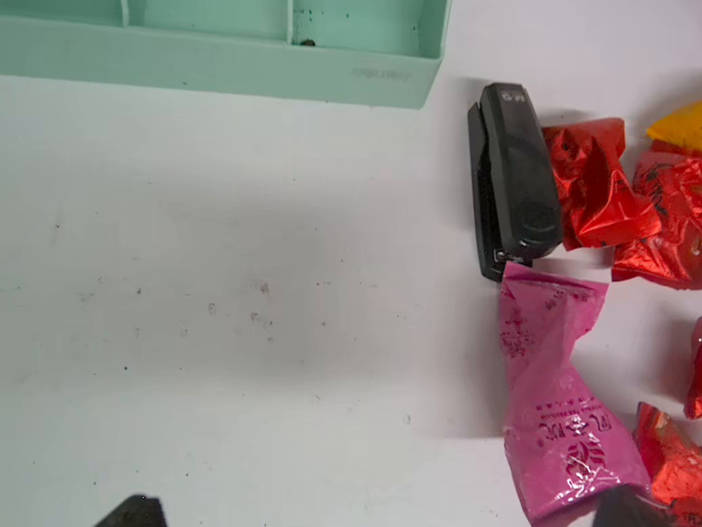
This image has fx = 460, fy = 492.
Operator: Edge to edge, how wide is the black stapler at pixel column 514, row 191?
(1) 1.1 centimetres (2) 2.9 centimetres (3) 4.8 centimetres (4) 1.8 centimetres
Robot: (3) 4.8 centimetres
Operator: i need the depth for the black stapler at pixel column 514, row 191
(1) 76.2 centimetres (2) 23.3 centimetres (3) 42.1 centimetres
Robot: (2) 23.3 centimetres
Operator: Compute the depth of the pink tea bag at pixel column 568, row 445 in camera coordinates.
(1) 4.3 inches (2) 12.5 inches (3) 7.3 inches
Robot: (3) 7.3 inches
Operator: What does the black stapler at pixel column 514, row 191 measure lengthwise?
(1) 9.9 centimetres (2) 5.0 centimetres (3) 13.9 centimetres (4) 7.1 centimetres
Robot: (1) 9.9 centimetres
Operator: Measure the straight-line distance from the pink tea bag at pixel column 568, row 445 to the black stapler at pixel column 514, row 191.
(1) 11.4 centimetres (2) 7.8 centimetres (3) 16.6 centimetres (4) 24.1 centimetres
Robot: (1) 11.4 centimetres
